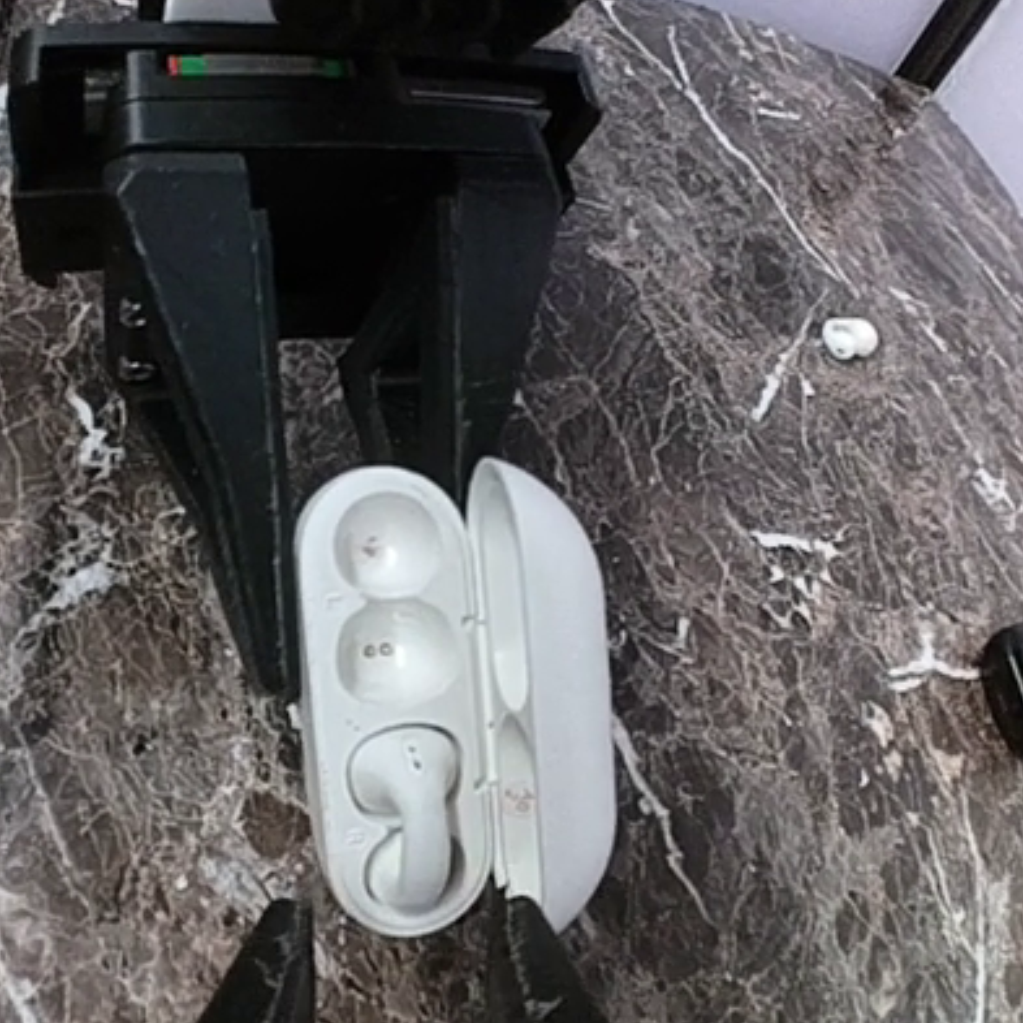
> Find the true width of the white charging case. Use meters. Leave out the unit.
0.041
> What's the spatial distance between the white charging case near x=441, y=623 and the white earbud near x=402, y=774? Use meters. Leave out the unit.
0.021
> Find the depth of the white charging case. Use meters. Leave out the unit.
0.120
